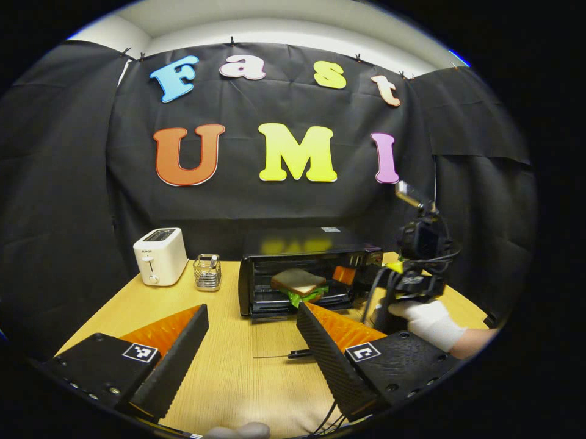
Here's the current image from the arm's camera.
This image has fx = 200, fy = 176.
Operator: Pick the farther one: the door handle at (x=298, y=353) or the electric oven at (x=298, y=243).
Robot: The electric oven.
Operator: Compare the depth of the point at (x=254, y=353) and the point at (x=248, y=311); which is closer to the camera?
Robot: The point at (x=254, y=353).
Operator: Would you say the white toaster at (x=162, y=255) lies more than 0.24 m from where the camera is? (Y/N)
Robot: Y.
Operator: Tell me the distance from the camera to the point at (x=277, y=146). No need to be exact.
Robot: 0.73 m.
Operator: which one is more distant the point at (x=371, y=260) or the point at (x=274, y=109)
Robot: The point at (x=274, y=109).
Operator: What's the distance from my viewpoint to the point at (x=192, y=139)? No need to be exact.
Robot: 0.63 m.
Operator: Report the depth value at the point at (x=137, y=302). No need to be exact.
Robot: 0.34 m.
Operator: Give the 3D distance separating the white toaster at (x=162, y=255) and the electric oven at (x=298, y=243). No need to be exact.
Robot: 0.36 m.
